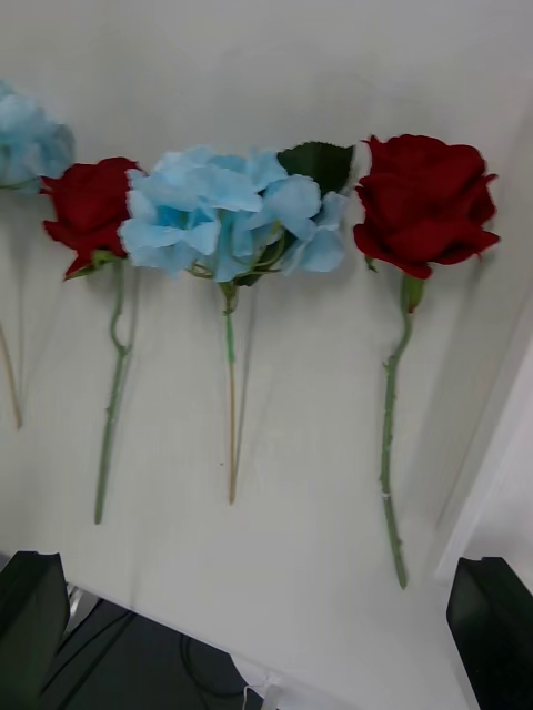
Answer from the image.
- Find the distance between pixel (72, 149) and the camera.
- 34.0 cm.
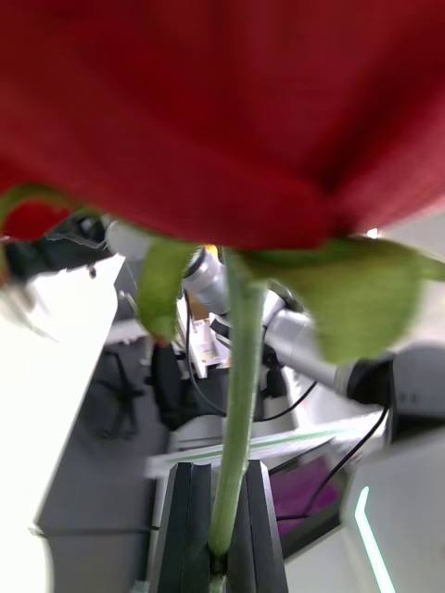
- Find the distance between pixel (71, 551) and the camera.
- 178.9 cm.
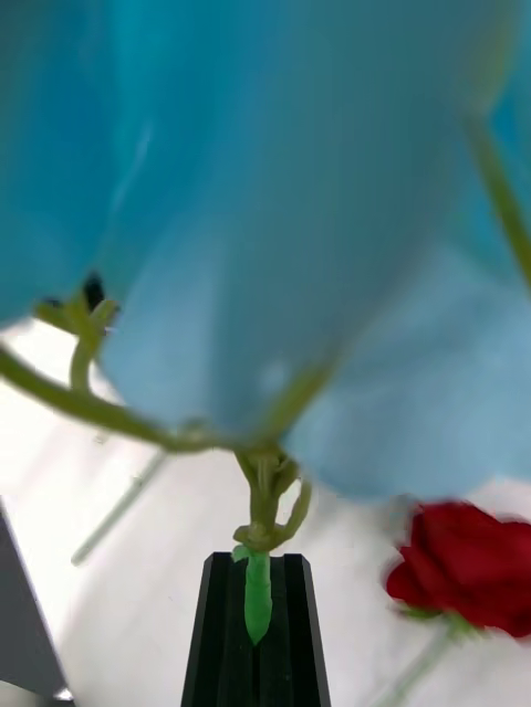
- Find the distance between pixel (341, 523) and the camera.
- 34.4 cm.
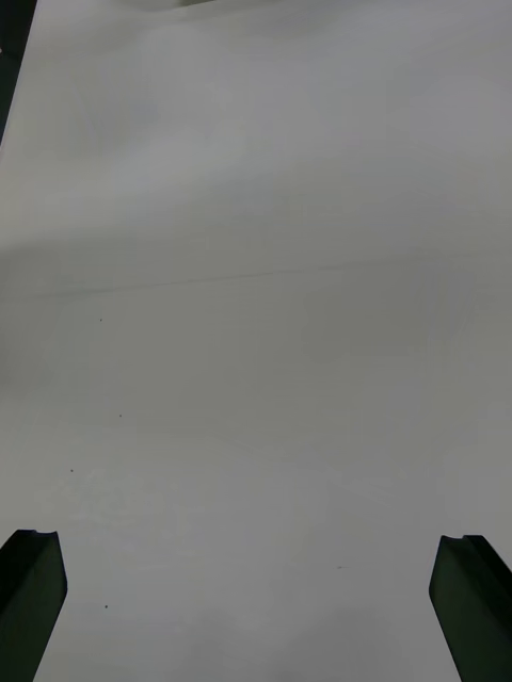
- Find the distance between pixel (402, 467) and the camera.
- 35.7 cm.
